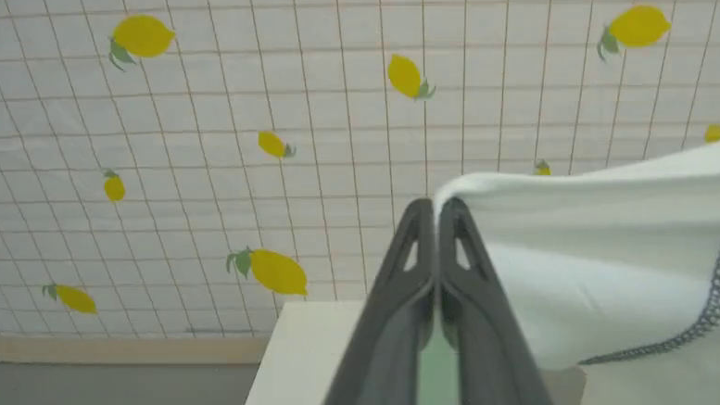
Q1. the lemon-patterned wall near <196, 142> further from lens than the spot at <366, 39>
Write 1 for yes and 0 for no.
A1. 1

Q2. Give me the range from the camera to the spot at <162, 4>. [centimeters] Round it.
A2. 54

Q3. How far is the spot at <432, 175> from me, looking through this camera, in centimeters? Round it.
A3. 61

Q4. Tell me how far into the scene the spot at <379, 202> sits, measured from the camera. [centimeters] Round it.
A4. 64

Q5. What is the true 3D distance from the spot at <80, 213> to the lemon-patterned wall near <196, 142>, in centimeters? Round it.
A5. 22

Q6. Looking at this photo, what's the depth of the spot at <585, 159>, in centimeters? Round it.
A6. 57

